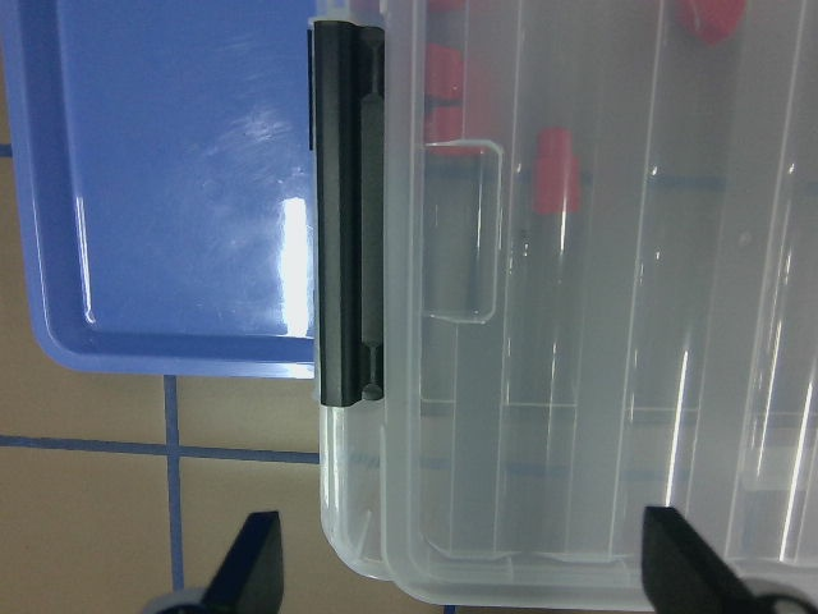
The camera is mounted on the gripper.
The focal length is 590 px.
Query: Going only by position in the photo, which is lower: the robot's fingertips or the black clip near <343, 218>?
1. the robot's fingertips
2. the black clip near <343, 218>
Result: 1. the robot's fingertips
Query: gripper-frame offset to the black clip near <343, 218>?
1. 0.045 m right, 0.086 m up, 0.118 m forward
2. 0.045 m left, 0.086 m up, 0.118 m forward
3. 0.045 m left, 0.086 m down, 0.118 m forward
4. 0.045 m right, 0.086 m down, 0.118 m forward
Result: 2. 0.045 m left, 0.086 m up, 0.118 m forward
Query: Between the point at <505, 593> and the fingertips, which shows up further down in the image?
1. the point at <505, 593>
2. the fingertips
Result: 1. the point at <505, 593>
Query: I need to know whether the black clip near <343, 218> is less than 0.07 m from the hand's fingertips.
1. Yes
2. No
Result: 2. No
